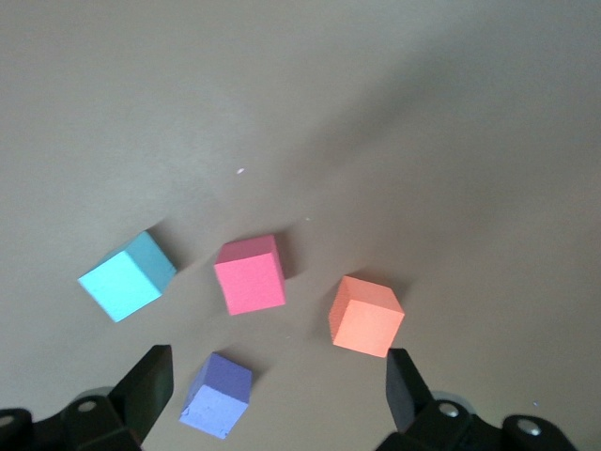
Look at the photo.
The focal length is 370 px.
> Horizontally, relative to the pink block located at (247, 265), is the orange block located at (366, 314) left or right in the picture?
right
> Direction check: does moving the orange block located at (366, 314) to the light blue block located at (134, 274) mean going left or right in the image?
left
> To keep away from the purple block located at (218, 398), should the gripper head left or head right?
right
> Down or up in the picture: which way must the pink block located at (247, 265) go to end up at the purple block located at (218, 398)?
down
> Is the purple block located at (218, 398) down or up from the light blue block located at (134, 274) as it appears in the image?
down
